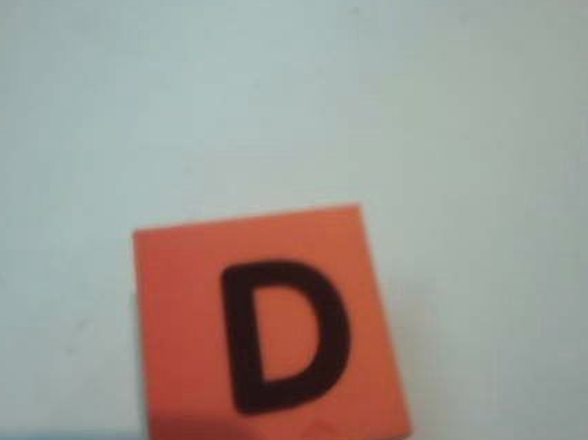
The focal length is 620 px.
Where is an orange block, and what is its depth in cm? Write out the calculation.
Position in the image: (269, 366)
Edge pixels: (144, 364), (388, 335)
Size in the image = √((388 - 144)² + (364 - 335)²) = 246 px
Real size ≈ 4.9 cm
Depth = focal length · real size / size in the image = 620 · 4.9 / 246 = 12.3 cm
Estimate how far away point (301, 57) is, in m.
0.221
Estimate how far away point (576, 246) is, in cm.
20.6
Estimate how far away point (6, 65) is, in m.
0.201
